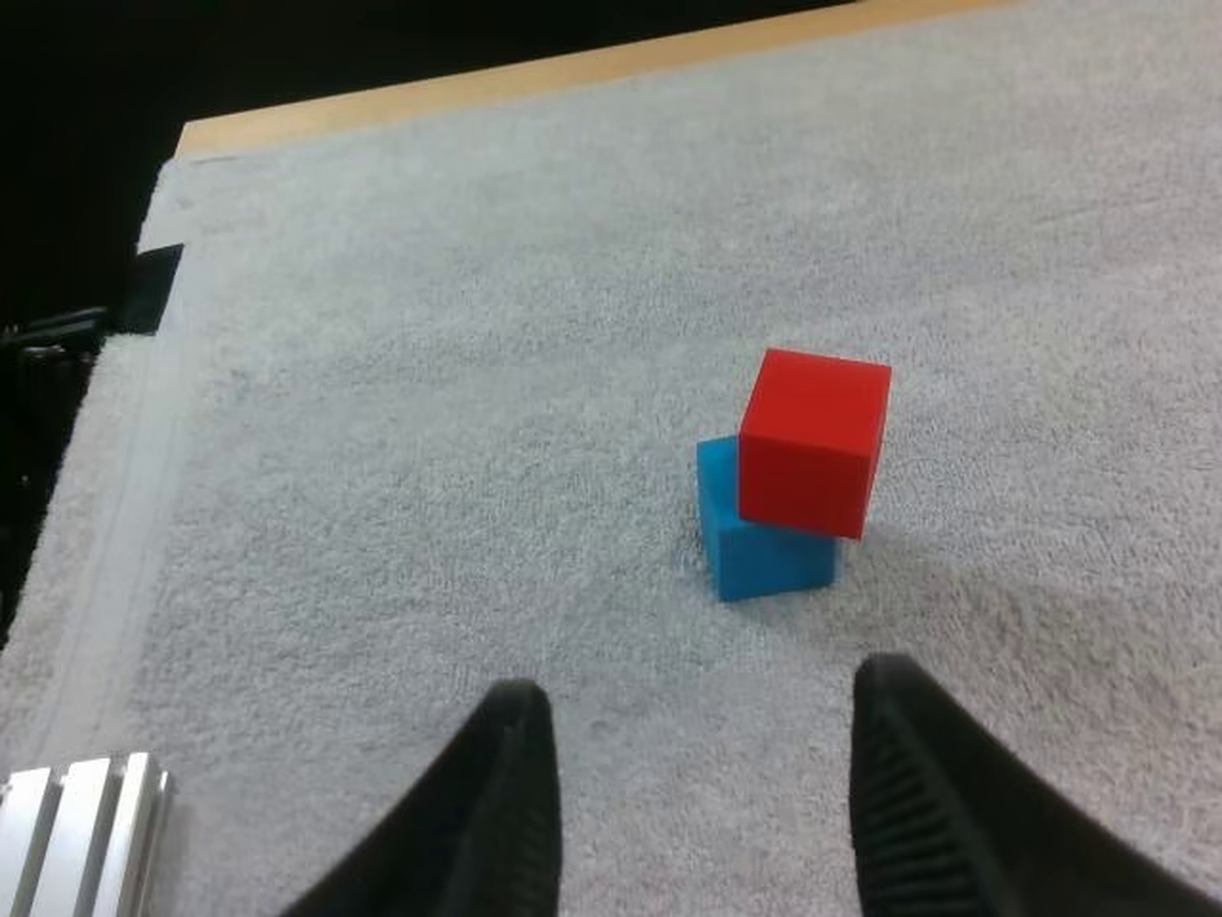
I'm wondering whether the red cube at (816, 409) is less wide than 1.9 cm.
No
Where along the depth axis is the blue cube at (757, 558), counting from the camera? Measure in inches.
The camera is 14.2 in from the blue cube at (757, 558).
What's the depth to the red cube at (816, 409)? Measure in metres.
I'd say 0.326 m.
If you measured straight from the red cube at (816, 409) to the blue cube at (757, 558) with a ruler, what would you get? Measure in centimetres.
approx 5.7 cm
